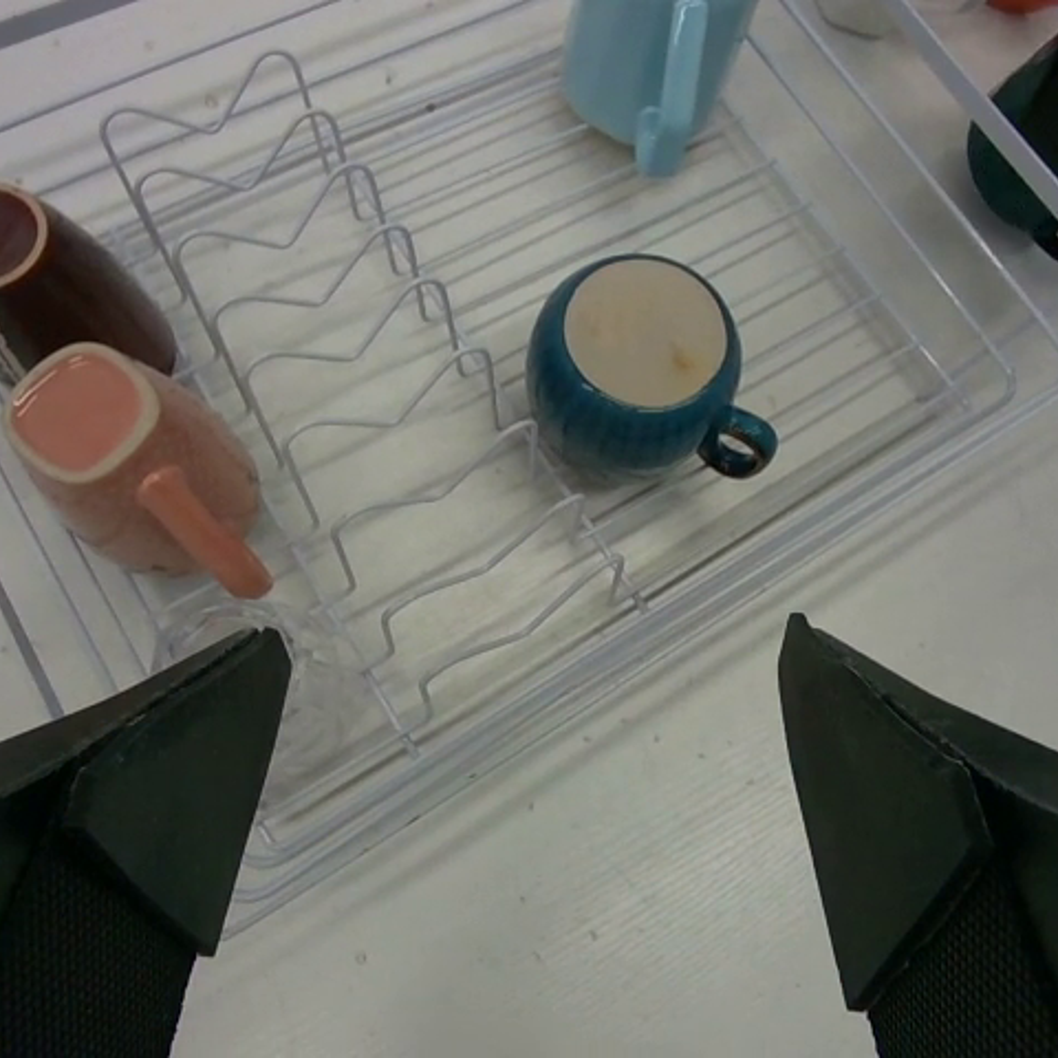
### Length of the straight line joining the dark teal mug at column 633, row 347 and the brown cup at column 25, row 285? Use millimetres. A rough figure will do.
207

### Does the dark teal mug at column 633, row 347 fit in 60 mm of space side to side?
No

